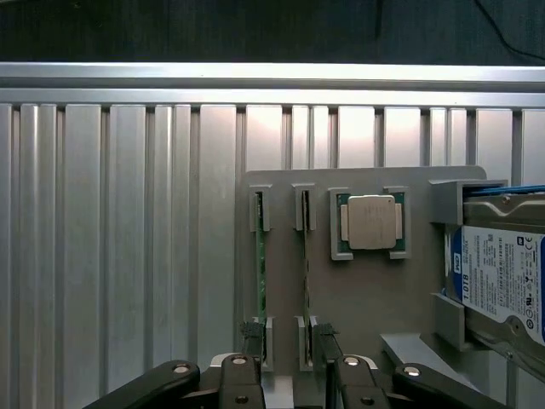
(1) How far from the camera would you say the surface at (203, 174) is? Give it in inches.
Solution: 11
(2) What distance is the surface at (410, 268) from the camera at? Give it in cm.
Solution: 28
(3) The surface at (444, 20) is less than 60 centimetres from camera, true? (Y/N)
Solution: N
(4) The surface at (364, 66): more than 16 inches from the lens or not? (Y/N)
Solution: N
